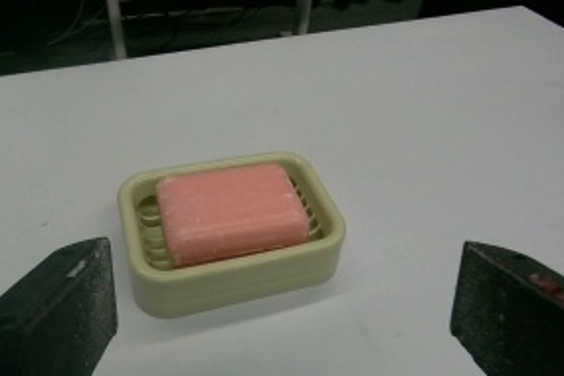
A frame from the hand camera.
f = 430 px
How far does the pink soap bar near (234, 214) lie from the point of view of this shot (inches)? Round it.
Close to 9 inches.
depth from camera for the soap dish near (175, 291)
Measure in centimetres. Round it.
Somewhere near 22 centimetres.
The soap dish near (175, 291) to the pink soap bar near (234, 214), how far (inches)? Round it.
Looks like 2 inches.
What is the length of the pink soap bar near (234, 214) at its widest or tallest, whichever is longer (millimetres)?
I'd say 75 millimetres.
